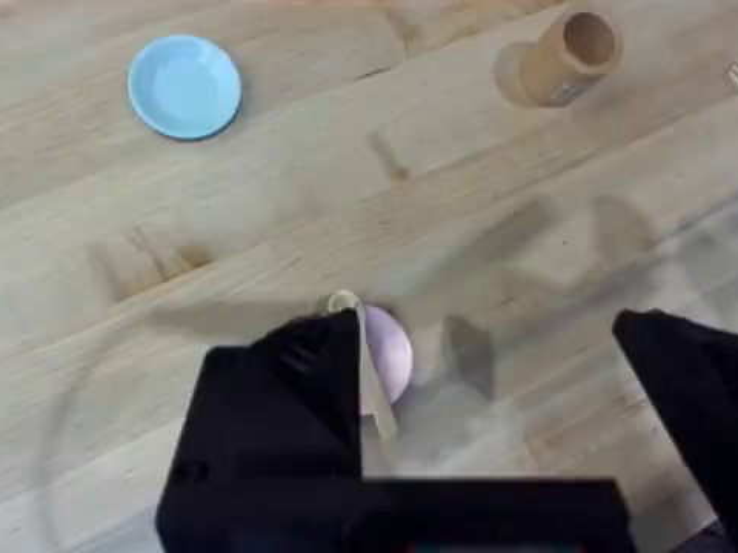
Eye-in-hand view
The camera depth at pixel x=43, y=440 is 366 millimetres.
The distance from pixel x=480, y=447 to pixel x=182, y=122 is 331 millimetres.
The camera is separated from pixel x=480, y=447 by 430 millimetres.
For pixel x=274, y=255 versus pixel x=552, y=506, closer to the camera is pixel x=552, y=506.
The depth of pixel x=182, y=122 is 407 millimetres.
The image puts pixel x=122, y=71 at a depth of 409 millimetres.
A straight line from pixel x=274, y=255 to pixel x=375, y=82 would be 164 millimetres long.
